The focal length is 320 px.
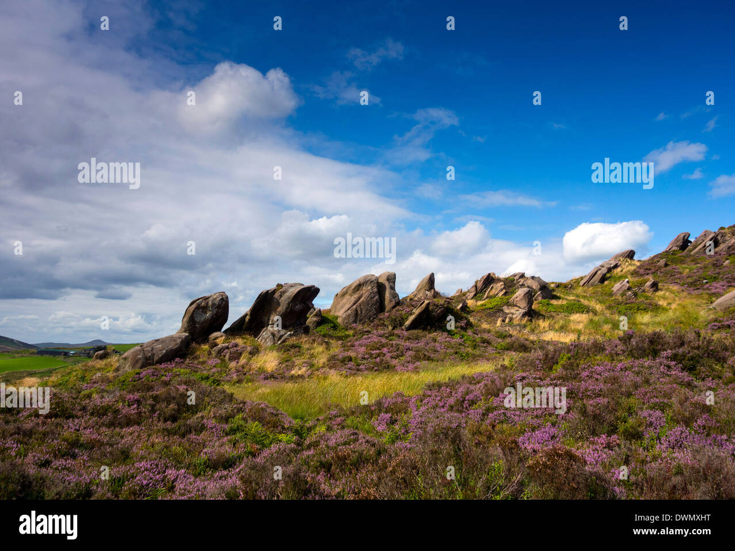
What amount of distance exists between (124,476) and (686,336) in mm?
15337

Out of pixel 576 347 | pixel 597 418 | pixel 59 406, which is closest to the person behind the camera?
pixel 597 418

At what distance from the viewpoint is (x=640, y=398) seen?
280 inches

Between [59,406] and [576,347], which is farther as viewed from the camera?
[576,347]

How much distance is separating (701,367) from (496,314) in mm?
27808

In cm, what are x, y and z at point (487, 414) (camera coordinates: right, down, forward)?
(316, 368, 838)

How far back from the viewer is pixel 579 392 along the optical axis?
8.27 m

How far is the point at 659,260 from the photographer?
52.5 meters

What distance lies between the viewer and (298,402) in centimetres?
1212

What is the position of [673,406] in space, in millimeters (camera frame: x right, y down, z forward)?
(6204, 2664, 6470)

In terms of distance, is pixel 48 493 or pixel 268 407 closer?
pixel 48 493

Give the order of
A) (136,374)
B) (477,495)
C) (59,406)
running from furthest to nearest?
(136,374)
(59,406)
(477,495)

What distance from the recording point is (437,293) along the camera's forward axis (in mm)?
42399

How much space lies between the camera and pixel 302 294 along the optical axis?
2997 cm

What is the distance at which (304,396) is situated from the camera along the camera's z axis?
42.8 feet

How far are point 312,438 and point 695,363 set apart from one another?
10805 mm

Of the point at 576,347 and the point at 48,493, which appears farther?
the point at 576,347

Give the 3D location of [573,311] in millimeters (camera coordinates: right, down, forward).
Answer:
(23137, 4100, 35653)

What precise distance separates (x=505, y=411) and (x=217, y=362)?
1919 centimetres

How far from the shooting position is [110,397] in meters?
9.93

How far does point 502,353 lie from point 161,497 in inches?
890

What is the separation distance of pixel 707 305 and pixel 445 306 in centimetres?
2280

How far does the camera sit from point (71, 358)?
23127 millimetres
